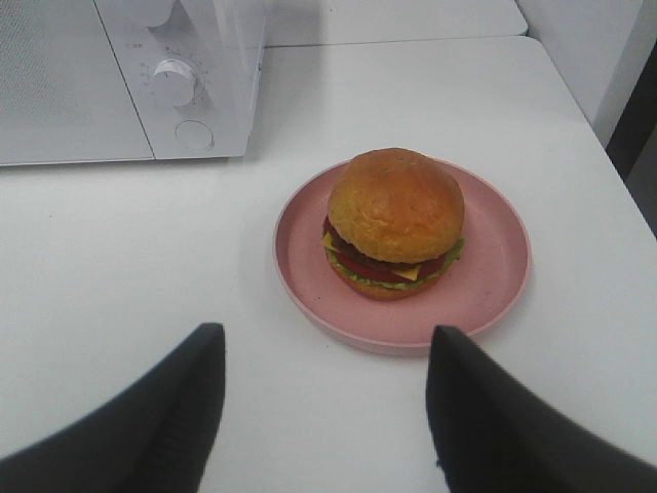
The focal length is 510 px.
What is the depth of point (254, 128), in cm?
56.9
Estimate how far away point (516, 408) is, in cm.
8.3
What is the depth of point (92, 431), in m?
0.08
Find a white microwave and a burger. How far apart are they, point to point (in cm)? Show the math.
White microwave: at (108, 79), depth: about 43.8 cm
Burger: at (393, 223), depth: about 34.1 cm
Difference in the image plane: about 26.0 cm
Depth difference = 43.8 - 34.1 = 9.7 cm
Distance = sqrt(difference in the image plane^2 + depth difference^2) = sqrt(26.0^2 + 9.7^2) = 27.8 cm
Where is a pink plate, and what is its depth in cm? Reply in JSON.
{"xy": [485, 282], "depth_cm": 40.5}
